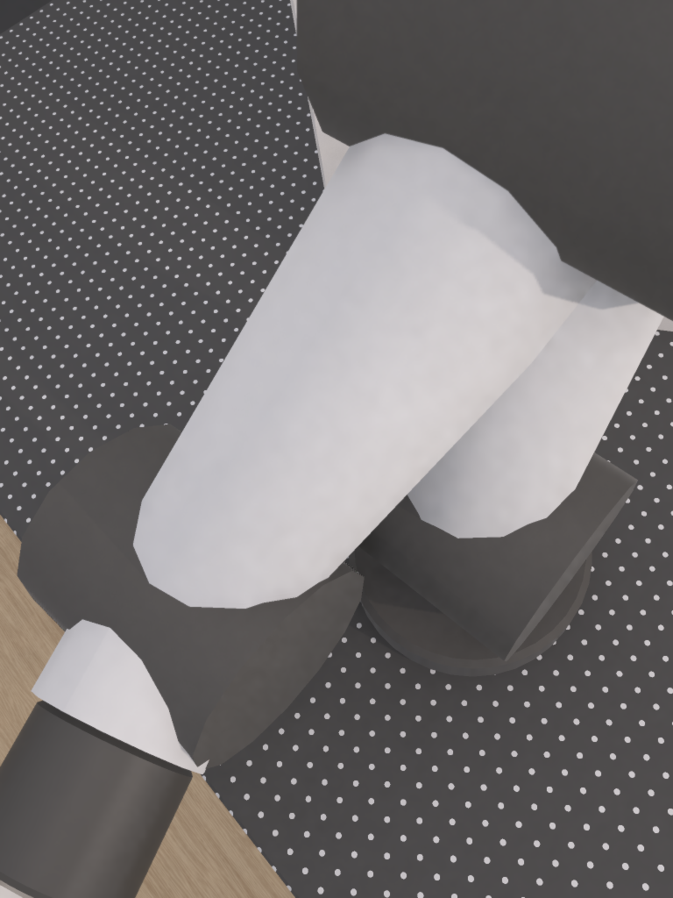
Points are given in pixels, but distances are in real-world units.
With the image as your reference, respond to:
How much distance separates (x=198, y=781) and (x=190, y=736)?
98.6 cm

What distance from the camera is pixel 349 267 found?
0.683 feet

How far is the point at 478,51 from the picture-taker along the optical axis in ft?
0.523

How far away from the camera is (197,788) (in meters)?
1.182

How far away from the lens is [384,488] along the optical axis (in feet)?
0.837

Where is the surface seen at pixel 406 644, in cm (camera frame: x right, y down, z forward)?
(3.9, 11.0, 43.0)

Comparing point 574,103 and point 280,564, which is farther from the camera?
point 280,564

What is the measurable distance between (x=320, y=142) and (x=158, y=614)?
0.295 metres

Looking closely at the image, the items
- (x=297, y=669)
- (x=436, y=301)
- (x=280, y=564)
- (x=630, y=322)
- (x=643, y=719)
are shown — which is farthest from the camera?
(x=643, y=719)

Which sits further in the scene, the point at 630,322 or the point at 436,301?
the point at 630,322

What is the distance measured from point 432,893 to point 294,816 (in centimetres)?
8.3

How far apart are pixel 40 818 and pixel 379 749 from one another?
0.678ft

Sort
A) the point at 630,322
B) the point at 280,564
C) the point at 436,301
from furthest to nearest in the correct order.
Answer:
1. the point at 280,564
2. the point at 630,322
3. the point at 436,301

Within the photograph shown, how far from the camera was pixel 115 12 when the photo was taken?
764 millimetres

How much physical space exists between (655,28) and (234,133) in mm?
585

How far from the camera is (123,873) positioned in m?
0.296

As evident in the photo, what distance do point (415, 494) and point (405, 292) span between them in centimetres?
15.1

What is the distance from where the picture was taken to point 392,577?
44.5 cm

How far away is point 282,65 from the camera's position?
0.701m

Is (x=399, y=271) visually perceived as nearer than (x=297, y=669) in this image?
Yes

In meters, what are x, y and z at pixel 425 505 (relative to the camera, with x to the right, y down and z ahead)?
(0.039, 0.025, 0.335)

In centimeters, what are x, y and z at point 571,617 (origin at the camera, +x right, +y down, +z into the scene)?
(13.2, 9.4, 42.7)

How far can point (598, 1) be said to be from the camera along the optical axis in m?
0.144
